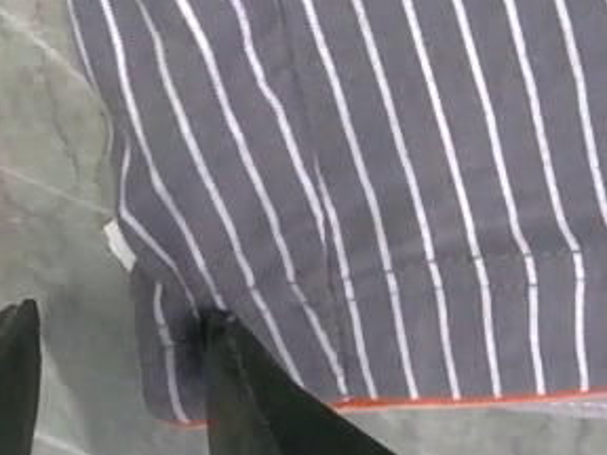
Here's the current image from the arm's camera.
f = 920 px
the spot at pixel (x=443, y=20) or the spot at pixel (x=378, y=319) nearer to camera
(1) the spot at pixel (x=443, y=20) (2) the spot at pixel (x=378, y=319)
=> (1) the spot at pixel (x=443, y=20)
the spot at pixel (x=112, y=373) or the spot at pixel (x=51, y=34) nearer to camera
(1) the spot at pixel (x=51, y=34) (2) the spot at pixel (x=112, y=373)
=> (1) the spot at pixel (x=51, y=34)
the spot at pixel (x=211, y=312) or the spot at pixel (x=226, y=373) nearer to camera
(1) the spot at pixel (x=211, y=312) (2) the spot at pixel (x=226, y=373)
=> (2) the spot at pixel (x=226, y=373)
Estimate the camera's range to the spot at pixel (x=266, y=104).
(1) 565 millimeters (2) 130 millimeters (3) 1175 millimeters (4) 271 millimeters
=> (2) 130 millimeters
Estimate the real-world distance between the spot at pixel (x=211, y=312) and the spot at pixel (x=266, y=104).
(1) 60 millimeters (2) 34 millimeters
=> (2) 34 millimeters
